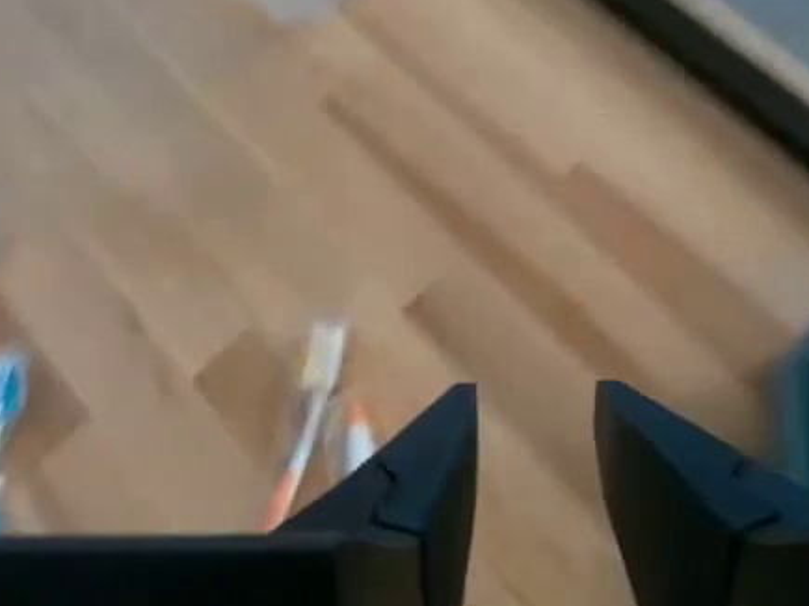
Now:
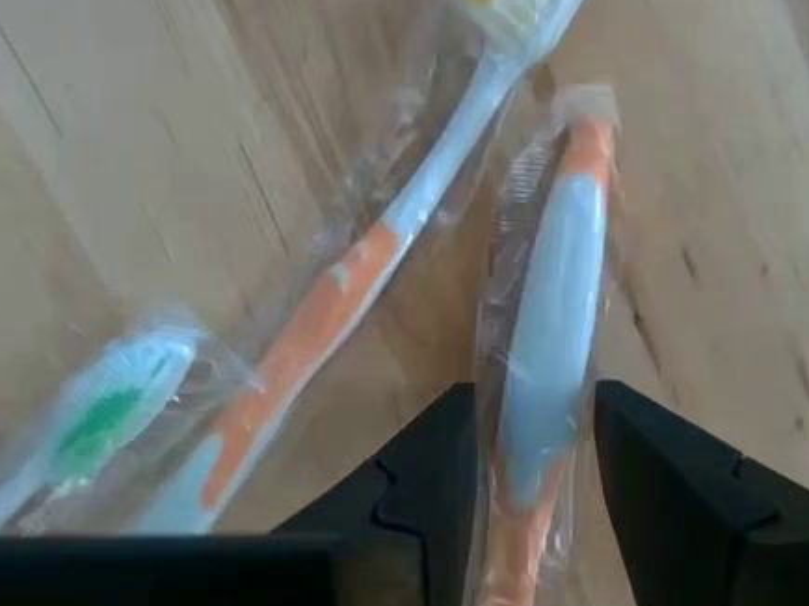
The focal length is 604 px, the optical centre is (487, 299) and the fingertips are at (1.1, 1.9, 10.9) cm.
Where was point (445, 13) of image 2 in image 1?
[293, 386]
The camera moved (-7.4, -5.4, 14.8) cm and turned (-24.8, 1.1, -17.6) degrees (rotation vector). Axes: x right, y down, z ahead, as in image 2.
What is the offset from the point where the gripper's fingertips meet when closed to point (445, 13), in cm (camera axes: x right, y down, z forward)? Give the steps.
Match in image 1: (293, 386)
Lens distortion: small
With the camera's turn undone = (293, 386) rotated by (24.8, -1.1, 17.6) degrees = (293, 52)
Disparity in x = 293 - 445 = -152 px
Pixels from centre = 293 - 487 = -194 px
Depth = (focal length * move right - pixels from centre * move ahead) / disparity = (604 * (-7.4) - (-194) * 14.8) / (-152) = (-4469.6 - (-2871.2)) / (-152) = -1598.4 / (-152) = 10.5 cm
Right of the camera = (x - centre x) * depth / focal length = (445 - 487) * 10.5 / 604 = -0.7 cm
Down from the camera = (y - centre y) * depth / focal length = (13 - 299) * 10.5 / 604 = -5.0 cm
Offset = (right, down, depth) - fingertips = (-0.7, -5.0, 10.5) - (1.1, 1.9, 10.9) = (-1.8, -6.9, -0.4) cm
If I closed now, would that point be between the fingertips? no
